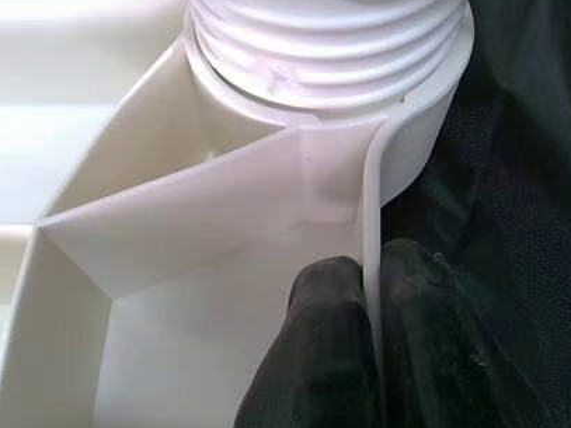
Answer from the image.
Say the depth of pixel 215,84. I need it in millimetres. A rough figure will do. Return JSON.

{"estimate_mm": 109}

Please tell me the depth of pixel 153,23 as seen from the camera. I need it in millimetres. A rough figure will do. Return JSON.

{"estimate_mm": 143}

What's the distance to pixel 104,388 from the camera position, in millimetres? A rough figure will do. Return JSON.

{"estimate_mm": 131}

Work out how far pixel 211,107 is from the camera's viewpoint. I need it in millimetres. A rough figure will do. Return JSON.

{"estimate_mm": 118}

Which of pixel 2,399 or pixel 300,229 is the shorter distance from the camera? Return JSON.

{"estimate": "pixel 2,399"}

Can you tell how far pixel 336,14 is from the camera, in millimetres? A rough figure will do. Return JSON.

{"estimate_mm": 89}

